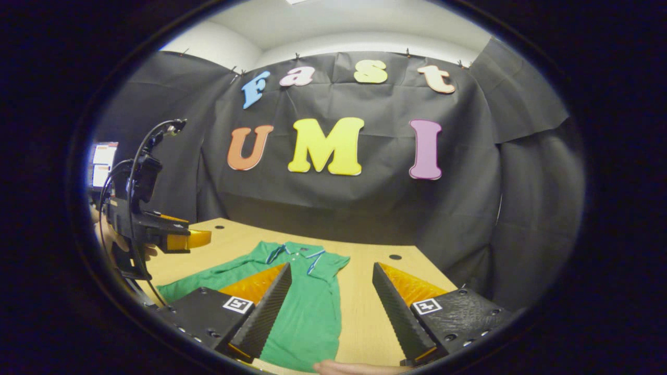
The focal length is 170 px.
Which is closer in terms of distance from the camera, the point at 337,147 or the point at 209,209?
the point at 337,147

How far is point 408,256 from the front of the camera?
0.595 m

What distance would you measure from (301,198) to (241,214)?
1.314 feet

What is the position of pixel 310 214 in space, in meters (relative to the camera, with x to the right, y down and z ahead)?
(-0.114, 0.119, 0.755)

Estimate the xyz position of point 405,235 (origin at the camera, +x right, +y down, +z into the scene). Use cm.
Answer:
(32.8, 22.8, 70.6)

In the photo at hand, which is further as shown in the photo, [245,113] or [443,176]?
[245,113]

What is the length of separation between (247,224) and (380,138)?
862 mm

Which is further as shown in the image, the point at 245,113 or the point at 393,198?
the point at 245,113

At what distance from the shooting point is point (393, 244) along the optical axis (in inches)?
28.72

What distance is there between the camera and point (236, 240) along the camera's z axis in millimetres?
609

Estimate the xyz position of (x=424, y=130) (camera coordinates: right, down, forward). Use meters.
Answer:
(0.404, -0.315, 0.622)

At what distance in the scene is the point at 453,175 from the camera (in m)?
0.605

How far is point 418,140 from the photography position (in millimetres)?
629

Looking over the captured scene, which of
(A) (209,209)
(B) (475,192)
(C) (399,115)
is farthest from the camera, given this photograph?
(A) (209,209)

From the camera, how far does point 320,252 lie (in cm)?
60.7

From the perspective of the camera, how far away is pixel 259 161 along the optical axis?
0.811 m

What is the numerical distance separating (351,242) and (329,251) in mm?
161

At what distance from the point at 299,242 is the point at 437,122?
0.904 m

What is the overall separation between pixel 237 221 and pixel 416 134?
107.2 cm

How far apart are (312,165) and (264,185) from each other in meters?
0.272

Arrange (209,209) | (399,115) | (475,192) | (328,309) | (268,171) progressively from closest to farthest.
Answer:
(328,309)
(475,192)
(399,115)
(268,171)
(209,209)

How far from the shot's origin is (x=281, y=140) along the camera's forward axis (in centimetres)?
80.0

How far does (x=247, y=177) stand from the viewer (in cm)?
81.3
